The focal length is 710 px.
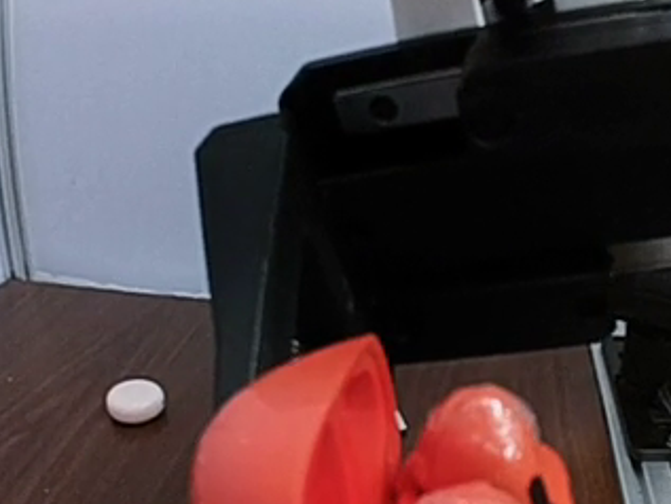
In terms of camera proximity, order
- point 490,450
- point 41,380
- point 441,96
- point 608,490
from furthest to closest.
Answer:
1. point 41,380
2. point 608,490
3. point 441,96
4. point 490,450

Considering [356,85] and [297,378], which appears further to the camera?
[356,85]

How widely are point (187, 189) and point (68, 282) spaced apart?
22.0 cm

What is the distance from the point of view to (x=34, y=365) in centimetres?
65.5

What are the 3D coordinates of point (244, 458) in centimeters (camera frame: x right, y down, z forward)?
(-0.9, 1.9, 6.6)

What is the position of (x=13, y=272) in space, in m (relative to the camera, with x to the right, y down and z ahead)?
(-0.440, 0.030, 0.910)

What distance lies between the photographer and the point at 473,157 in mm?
133

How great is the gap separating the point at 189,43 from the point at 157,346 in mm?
334

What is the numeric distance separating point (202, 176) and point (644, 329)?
49.3 cm

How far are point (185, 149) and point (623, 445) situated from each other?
57.1cm

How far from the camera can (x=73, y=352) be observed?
68.5 cm

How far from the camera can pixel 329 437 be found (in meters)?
0.071

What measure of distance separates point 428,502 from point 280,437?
0.017m

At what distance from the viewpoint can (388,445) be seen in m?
0.084

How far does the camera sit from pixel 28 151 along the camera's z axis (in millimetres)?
869

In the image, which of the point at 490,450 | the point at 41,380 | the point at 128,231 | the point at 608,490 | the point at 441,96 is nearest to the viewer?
the point at 490,450

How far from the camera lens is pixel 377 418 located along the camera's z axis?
84mm

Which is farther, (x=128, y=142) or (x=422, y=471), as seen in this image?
(x=128, y=142)

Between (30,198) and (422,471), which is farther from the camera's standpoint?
(30,198)

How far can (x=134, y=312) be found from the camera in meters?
0.772

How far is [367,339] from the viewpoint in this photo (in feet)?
0.286

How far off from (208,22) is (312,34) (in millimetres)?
122

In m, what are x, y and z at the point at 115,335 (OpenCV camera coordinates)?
(-0.230, 0.086, 0.717)
